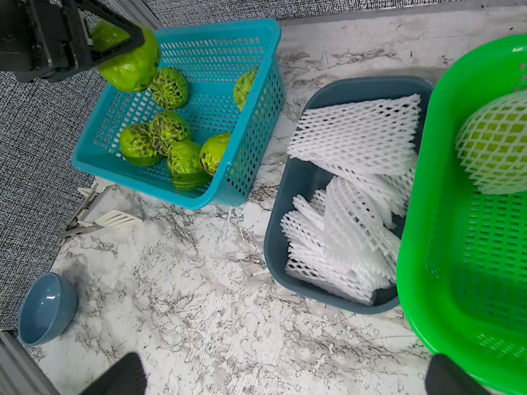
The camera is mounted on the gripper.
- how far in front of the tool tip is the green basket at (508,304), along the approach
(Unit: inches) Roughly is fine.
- The green basket at (508,304): 6 in.
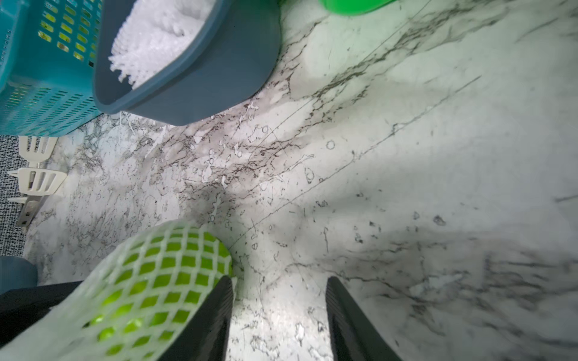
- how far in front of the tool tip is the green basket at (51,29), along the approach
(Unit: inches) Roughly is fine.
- The green basket at (51,29): 7 in.
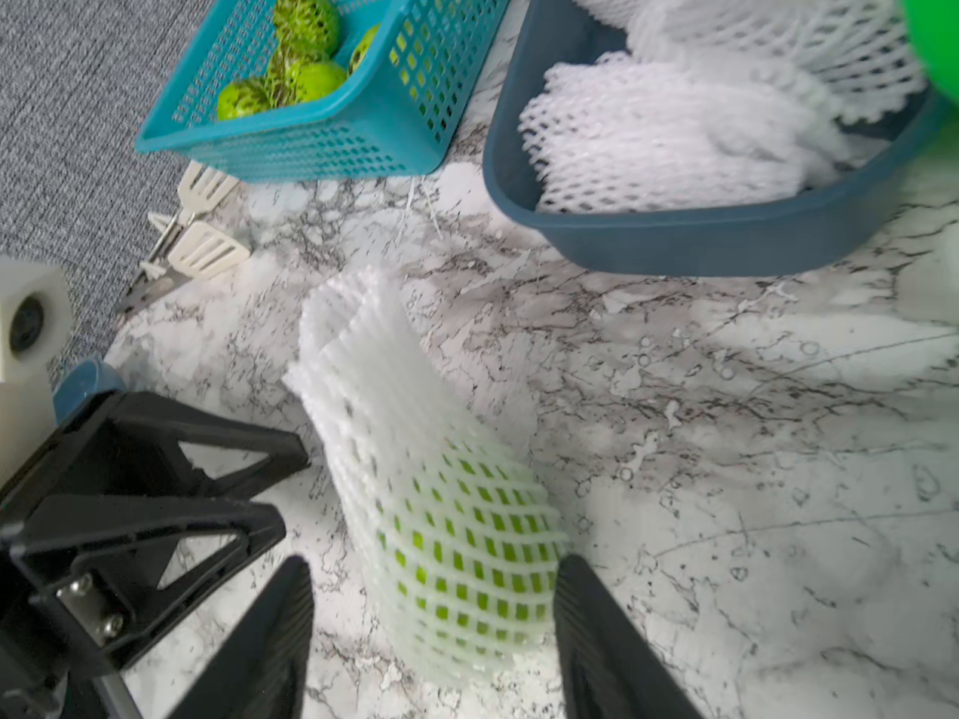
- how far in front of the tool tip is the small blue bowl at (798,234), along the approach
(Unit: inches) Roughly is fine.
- The small blue bowl at (798,234): 4 in.
